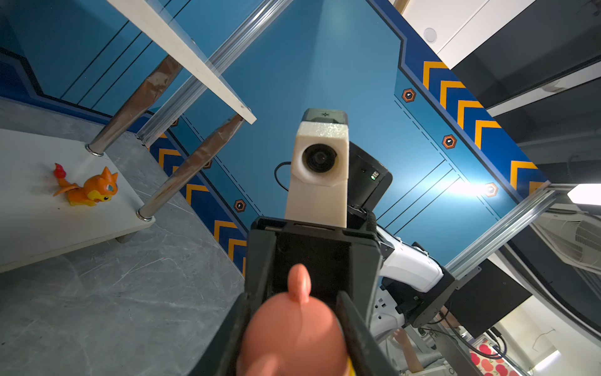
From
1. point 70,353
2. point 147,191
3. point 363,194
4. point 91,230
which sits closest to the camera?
point 363,194

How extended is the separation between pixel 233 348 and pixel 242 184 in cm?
72.4

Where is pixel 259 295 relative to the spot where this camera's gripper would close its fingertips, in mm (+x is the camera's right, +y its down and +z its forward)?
(-17, 6, 20)

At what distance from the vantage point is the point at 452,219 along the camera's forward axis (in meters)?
0.694

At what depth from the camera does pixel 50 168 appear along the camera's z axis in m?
0.325

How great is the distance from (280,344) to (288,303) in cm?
1.3

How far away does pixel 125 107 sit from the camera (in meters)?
0.406

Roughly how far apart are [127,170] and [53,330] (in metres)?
0.393

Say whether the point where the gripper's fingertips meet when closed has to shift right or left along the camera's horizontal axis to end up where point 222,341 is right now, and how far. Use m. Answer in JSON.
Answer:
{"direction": "left", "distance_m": 0.022}

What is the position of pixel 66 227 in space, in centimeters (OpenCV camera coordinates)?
(-31.1, 5.6, 28.9)

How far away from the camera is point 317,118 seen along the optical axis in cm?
13.6

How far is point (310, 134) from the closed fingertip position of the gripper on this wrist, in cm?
8.7

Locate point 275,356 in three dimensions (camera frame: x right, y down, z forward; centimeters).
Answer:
(-0.5, 4.9, 6.4)

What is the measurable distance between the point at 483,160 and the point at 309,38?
0.698 metres

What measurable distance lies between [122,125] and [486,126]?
100.4cm

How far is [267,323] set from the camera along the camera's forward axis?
0.237ft

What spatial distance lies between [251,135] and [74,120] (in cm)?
46.5

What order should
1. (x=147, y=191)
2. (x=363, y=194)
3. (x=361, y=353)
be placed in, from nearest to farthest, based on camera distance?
(x=361, y=353)
(x=363, y=194)
(x=147, y=191)

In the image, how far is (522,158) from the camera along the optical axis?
673mm

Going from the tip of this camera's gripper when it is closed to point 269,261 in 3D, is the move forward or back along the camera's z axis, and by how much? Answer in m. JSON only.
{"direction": "forward", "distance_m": 0.039}

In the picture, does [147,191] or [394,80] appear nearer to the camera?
[147,191]

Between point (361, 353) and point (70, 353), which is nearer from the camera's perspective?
point (361, 353)

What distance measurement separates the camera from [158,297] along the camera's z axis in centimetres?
40.4

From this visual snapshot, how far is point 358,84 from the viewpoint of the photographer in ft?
2.378

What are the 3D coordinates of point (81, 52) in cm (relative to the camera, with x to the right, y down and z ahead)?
(-47.7, -27.7, 47.5)

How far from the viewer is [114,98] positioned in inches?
24.07
